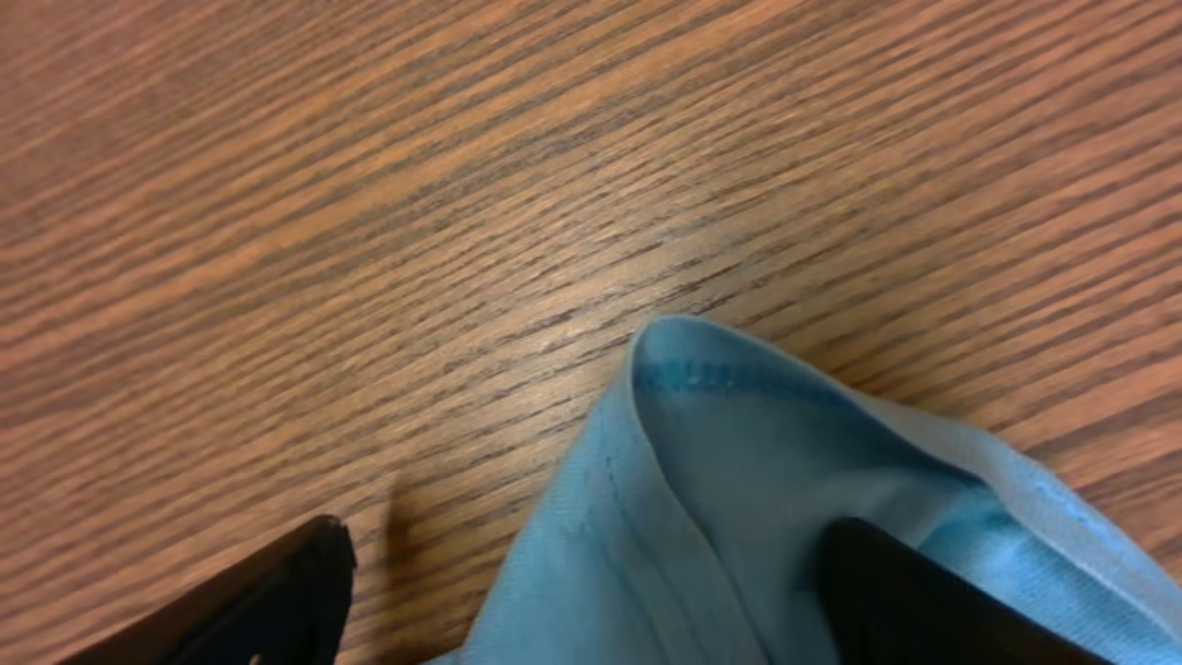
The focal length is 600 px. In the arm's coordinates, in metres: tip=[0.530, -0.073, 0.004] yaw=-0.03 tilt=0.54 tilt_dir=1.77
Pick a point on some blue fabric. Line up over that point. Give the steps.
Blue fabric: pixel (732, 451)
Spot straight below the gripper: (589, 541)
Offset right in the image ~ 0.025 m
Offset up in the image ~ 0.016 m
Image right, in the arm's axes = (cos(yaw), sin(yaw)) = (cos(-0.03), sin(-0.03)) = (1.000, -0.030)
Image up, in the arm's axes = (-sin(yaw), cos(yaw)) = (0.030, 1.000)
Move = offset right * image right + offset up * image up = 0.025 * (1.000, -0.030) + 0.016 * (0.030, 1.000) = (0.025, 0.015) m
Target = tip + move = (0.530, -0.073) + (0.025, 0.015) = (0.555, -0.058) m
Length of the move = sqrt(0.025**2 + 0.015**2) = 0.029 m
Lined up before the move (within 0.02 m)? 0.029 >= 0.02, so no
